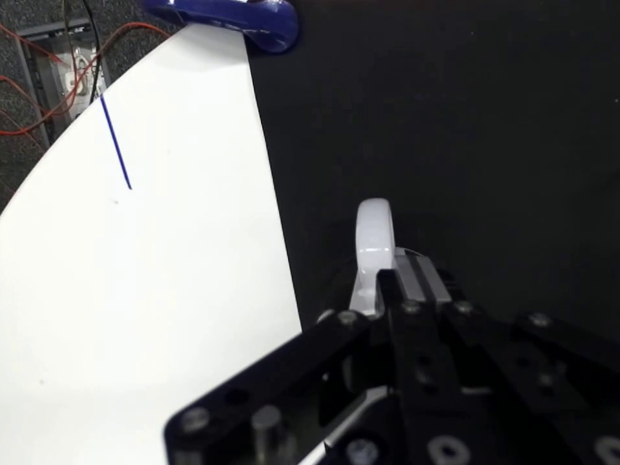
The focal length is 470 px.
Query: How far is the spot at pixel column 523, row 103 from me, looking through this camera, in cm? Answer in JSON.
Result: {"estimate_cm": 27.3}
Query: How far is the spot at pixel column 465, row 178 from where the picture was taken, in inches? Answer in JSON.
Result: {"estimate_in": 11.5}
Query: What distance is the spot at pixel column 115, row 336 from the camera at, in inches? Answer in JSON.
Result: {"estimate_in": 14.6}
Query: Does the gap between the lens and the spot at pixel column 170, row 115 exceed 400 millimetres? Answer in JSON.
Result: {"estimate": false}
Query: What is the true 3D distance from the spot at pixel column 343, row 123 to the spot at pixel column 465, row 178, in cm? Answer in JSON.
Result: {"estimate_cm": 8.4}
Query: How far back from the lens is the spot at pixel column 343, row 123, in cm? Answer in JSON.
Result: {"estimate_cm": 29.3}
